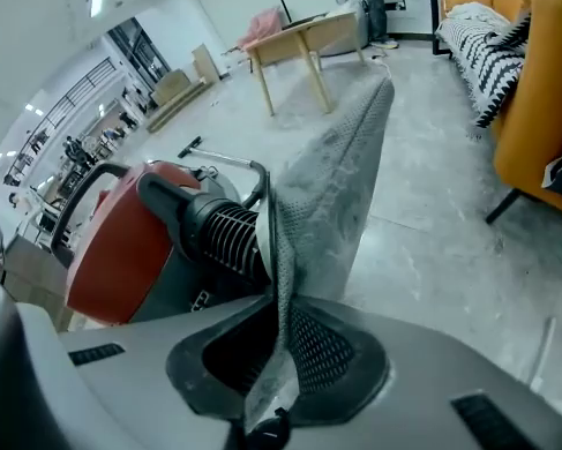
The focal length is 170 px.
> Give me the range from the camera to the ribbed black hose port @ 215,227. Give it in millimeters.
120
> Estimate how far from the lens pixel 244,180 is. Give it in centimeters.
79.6
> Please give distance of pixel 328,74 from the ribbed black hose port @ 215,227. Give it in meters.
1.690
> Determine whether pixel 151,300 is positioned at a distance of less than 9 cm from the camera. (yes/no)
No
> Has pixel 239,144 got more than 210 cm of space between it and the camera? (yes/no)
No
